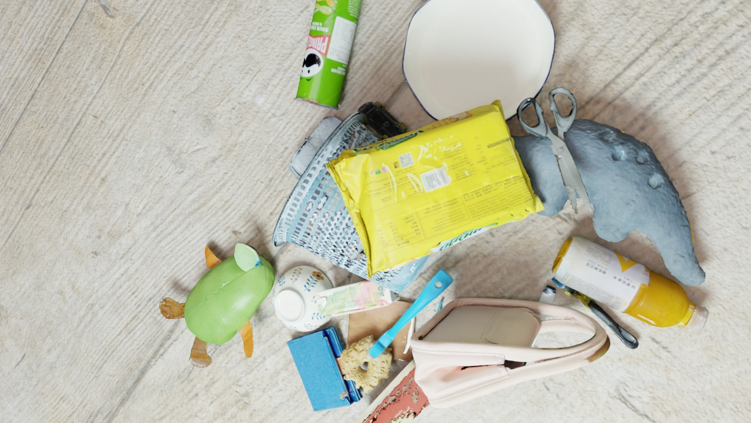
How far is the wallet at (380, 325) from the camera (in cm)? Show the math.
Edges: (348, 328), (409, 328)
Actual size ≈ 10.1 cm
Apparent size = 409 − 348 = 61 px
Focal length ≈ 540 px
Depth = focal length × actual size / apparent size = 540 × 10.1 / 61 = 89.4 cm
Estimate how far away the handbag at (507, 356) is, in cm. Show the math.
Edges: (414, 380), (599, 325)
Actual size ≈ 25.3 cm
Apparent size = √((599 − 414)² + (380 − 325)²) = 193 px
Depth = focal length × actual size / apparent size = 540 × 25.3 / 193 = 70.8 cm
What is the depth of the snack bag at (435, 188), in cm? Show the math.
Edges: (350, 216), (518, 153)
Actual size ≈ 21.9 cm
Apparent size = √((518 − 350)² + (216 − 153)²) = 179 px
Depth = focal length × actual size / apparent size = 540 × 21.9 / 179 = 66.1 cm
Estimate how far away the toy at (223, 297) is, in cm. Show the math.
Edges: (207, 245), (207, 366)
Actual size ≈ 21.4 cm
Apparent size = 366 − 245 = 121 px
Depth = focal length × actual size / apparent size = 540 × 21.4 / 121 = 95.5 cm
